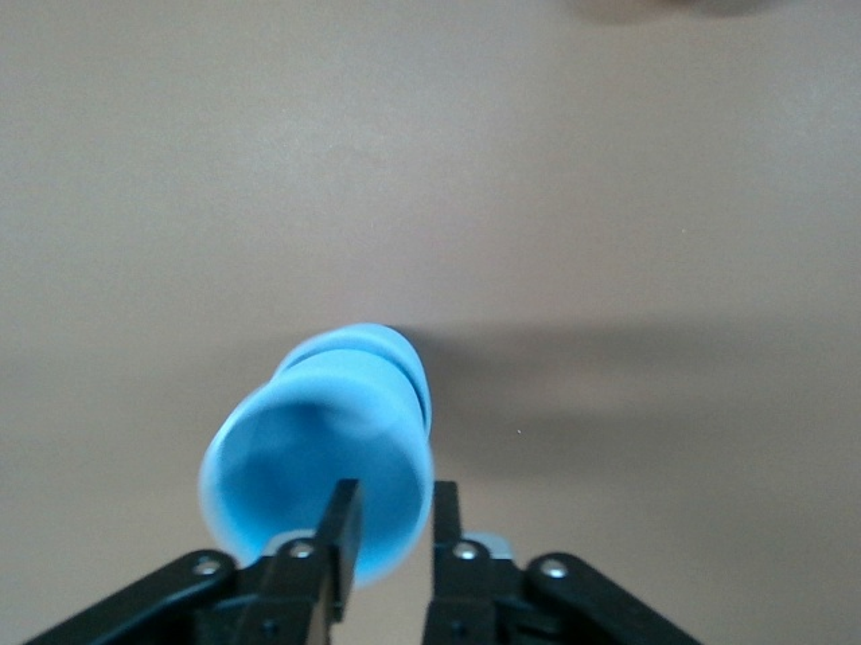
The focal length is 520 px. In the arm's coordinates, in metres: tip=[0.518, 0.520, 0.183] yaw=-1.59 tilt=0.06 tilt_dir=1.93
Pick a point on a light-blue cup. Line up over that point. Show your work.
Light-blue cup: at (342, 413)
Spot straight below the gripper: (421, 416)
Offset right in the picture ≈ -0.041 m
Offset up in the picture ≈ 0.001 m
Picture right, in the arm's axes = (cos(yaw), sin(yaw)) = (cos(-1.59), sin(-1.59)) = (-0.019, -1.000)
Picture up, in the arm's axes = (-sin(yaw), cos(yaw)) = (1.000, -0.019)
Move = offset right * picture right + offset up * picture up = -0.041 * (-0.019, -1.000) + 0.001 * (1.000, -0.019) = (0.002, 0.041) m
New position = tip + move = (0.518, 0.520) + (0.002, 0.041) = (0.520, 0.561) m
Length of the move = sqrt(0.002^2 + 0.041^2) = 0.041 m
Lined up already (within 0.02 m)? 0.041 >= 0.02, so no
